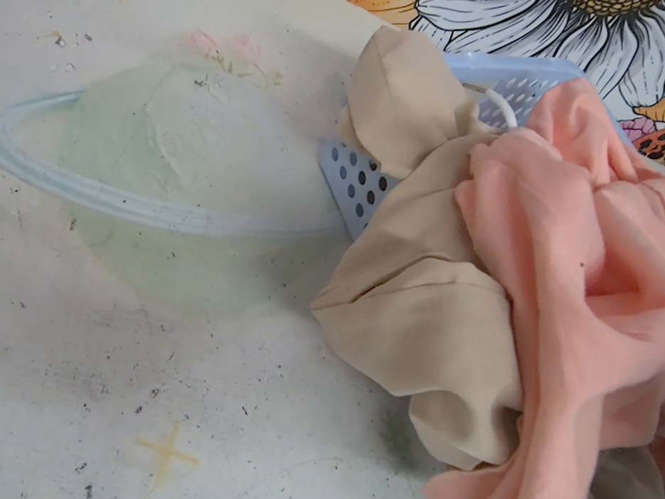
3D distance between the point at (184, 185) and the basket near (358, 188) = 12.0 centimeters
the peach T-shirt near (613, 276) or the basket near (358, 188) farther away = the basket
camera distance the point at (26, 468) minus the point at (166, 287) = -7.1 centimeters
